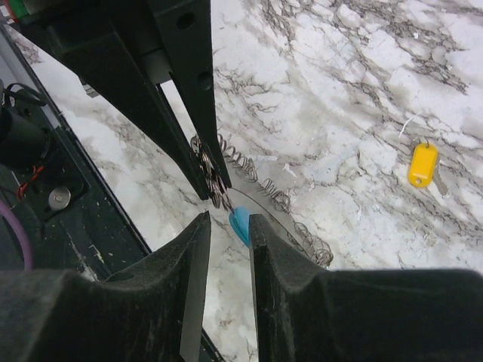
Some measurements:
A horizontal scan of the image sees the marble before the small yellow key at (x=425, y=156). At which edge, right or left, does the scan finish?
Right
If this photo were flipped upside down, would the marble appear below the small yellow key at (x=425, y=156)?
Yes
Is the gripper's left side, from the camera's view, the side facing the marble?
No
